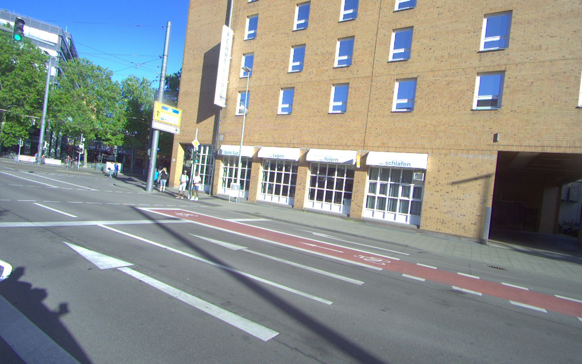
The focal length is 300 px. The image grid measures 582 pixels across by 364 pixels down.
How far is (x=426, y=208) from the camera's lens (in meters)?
15.5

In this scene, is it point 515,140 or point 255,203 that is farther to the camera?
point 255,203

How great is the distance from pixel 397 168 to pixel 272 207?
26.3ft

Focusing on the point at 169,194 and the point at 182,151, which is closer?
the point at 169,194

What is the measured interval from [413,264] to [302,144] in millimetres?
12505

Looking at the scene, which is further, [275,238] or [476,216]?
[476,216]

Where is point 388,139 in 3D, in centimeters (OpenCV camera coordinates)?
(537, -268, 1668)

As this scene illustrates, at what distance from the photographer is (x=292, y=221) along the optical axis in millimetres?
14191

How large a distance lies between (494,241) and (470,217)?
6.53ft

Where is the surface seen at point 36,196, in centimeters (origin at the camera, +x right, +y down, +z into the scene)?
(-978, 24, 1144)

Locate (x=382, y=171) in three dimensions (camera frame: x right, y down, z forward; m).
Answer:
(5.18, -1.03, 17.14)

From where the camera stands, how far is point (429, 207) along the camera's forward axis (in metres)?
15.4

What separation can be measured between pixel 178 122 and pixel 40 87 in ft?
137

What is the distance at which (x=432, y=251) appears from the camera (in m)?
11.2

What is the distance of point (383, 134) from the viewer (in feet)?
55.1

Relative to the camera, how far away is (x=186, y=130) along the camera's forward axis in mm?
25583

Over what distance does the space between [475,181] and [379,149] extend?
4.97 meters

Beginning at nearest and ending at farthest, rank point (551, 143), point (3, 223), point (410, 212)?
point (3, 223) < point (551, 143) < point (410, 212)

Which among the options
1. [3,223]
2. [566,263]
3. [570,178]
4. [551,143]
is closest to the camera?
[3,223]

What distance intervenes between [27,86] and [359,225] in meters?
58.2

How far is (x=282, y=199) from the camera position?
20.3m

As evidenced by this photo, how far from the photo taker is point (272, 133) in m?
20.8

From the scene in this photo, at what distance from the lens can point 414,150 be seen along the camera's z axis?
15.9 metres
